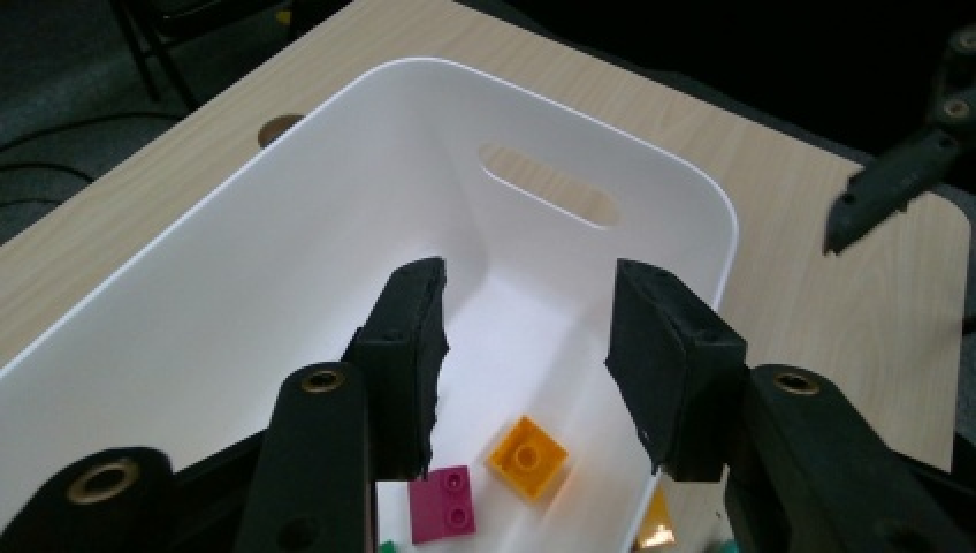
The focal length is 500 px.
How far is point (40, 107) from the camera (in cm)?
128.9
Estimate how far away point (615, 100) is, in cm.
46.4
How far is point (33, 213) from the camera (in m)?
1.117
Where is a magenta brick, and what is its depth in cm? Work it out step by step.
Position in the image: (443, 510)
Opposite edges: (410, 508), (470, 500)
Size in the image = √((470 − 410)² + (508 − 500)²) = 61 px
Physical size ≈ 3.0 cm
Depth = focal length × physical size / size in the image = 500 × 3.0 / 61 = 24.6 cm
